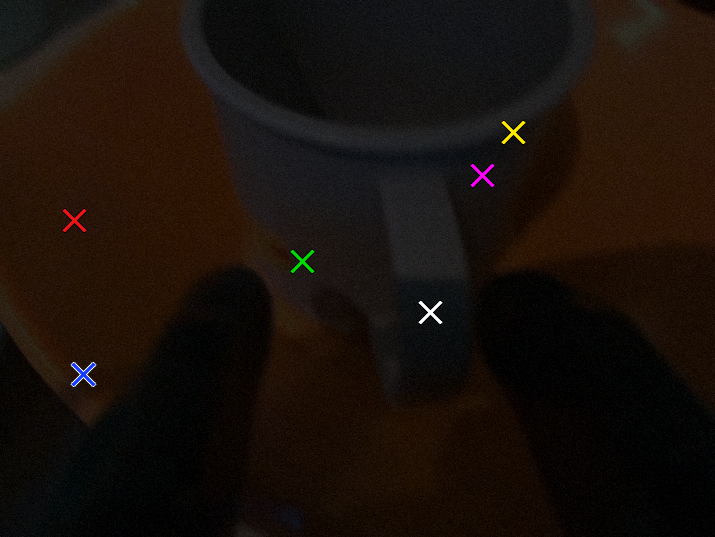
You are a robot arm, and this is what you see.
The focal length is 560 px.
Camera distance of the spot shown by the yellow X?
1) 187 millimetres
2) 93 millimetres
2) 93 millimetres
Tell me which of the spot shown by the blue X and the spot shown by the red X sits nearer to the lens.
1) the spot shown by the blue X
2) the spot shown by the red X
1) the spot shown by the blue X
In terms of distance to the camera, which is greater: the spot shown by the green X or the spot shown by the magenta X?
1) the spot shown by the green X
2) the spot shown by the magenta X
1) the spot shown by the green X
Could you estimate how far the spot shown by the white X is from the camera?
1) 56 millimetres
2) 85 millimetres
2) 85 millimetres
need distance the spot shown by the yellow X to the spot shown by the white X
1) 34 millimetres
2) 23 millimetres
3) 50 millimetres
1) 34 millimetres
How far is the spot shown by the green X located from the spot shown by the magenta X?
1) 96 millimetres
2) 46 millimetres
2) 46 millimetres
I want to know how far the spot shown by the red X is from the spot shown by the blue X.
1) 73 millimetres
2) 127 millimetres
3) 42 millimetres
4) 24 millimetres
3) 42 millimetres
